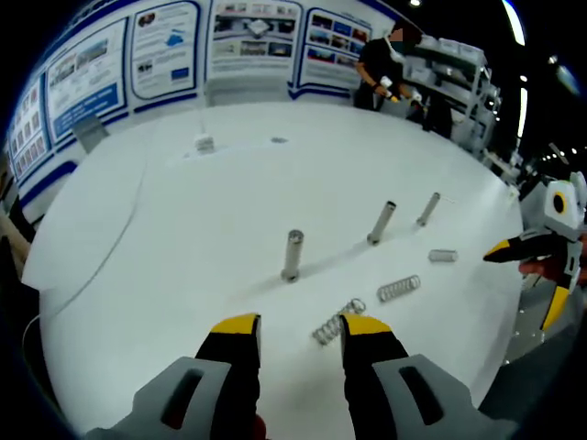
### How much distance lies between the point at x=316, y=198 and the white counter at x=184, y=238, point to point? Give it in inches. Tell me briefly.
It's about 7.3 in.

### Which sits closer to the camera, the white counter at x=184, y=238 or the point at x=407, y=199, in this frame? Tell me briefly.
The white counter at x=184, y=238, it seems.

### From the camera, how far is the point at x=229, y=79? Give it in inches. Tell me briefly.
That's 27.7 in.

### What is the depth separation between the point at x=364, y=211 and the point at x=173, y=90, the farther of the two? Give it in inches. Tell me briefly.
Estimated 39.0 in.

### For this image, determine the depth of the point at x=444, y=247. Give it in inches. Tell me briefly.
Estimated at 9.3 in.

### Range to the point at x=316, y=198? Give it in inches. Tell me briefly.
It's 10.9 in away.

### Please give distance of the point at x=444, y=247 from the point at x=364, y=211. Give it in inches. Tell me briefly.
They're about 5.7 in apart.

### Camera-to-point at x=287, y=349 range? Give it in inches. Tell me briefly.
It's 5.2 in away.

